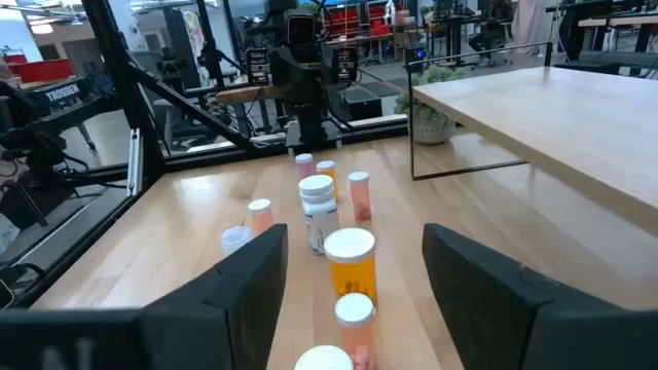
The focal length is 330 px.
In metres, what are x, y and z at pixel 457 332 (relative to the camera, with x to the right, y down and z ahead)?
(0.034, 0.038, 0.086)

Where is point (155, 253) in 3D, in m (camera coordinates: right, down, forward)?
(-0.230, 0.092, 0.449)

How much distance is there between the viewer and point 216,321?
5.4cm

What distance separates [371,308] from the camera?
22.6 centimetres

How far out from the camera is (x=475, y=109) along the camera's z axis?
12.85 inches

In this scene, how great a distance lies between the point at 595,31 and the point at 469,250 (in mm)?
3980

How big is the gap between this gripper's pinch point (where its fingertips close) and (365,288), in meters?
0.201

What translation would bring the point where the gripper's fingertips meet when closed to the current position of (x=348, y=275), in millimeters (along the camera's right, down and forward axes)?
(8, 59, 178)

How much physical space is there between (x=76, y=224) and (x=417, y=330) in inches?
22.73

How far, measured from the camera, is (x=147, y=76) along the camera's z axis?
2.202ft

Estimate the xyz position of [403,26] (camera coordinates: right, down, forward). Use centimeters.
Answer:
(104.1, -215.7, 451.1)

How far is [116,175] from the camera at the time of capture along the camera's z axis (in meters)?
0.774

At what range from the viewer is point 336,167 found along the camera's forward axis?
0.642 metres

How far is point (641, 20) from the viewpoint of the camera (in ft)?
7.996

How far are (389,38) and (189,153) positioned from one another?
14.651 feet

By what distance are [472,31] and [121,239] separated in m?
5.014

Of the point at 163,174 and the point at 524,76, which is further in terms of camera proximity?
the point at 163,174

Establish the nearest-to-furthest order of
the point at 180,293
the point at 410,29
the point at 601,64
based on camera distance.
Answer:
1. the point at 180,293
2. the point at 601,64
3. the point at 410,29

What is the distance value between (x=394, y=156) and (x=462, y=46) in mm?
4612

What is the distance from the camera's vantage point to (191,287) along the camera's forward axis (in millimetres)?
66

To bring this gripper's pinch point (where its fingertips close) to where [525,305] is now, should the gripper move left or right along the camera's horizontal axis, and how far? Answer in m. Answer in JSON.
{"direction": "right", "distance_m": 0.026}

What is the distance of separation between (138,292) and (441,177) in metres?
0.448

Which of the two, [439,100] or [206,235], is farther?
[206,235]

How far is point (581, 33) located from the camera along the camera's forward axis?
3105 mm

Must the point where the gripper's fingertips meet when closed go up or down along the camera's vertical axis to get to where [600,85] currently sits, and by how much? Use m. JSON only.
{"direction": "up", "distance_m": 0.119}

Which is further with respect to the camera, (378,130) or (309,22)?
(378,130)

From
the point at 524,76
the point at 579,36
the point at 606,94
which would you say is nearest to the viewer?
the point at 606,94
